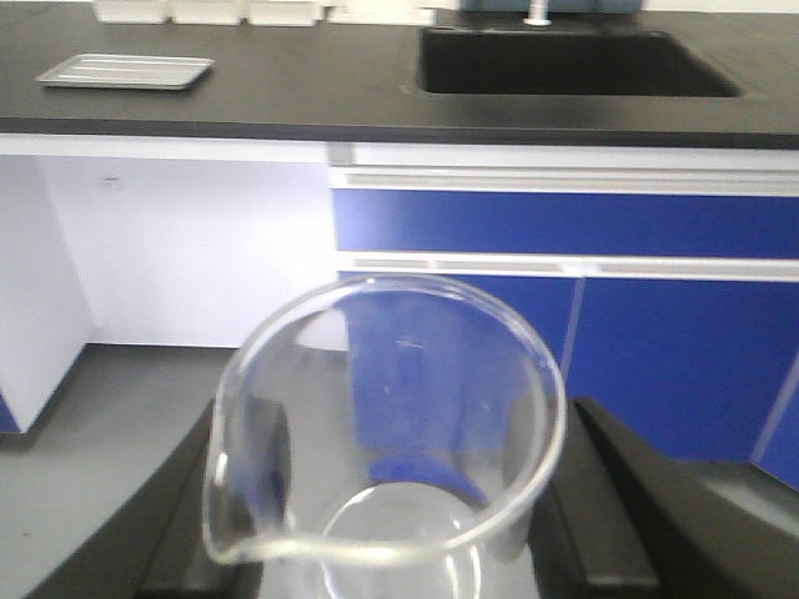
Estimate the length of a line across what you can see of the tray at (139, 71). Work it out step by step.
Real size: about 25.6 cm
Edge pixels: (52, 69), (201, 73)
Size in pixels = sqrt((201 - 52)^2 + (73 - 69)^2) = 149 px
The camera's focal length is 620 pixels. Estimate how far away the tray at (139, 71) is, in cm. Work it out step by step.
Depth = focal length * real size / size in pixels = 620 * 25.6 / 149 = 106.5 cm
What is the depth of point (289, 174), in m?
1.298
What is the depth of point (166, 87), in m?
0.966
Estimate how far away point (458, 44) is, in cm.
130.7
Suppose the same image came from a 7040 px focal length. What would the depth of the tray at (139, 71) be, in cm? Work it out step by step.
Depth = focal length * real size / size in pixels = 7040 * 25.6 / 149 = 1209.6 cm
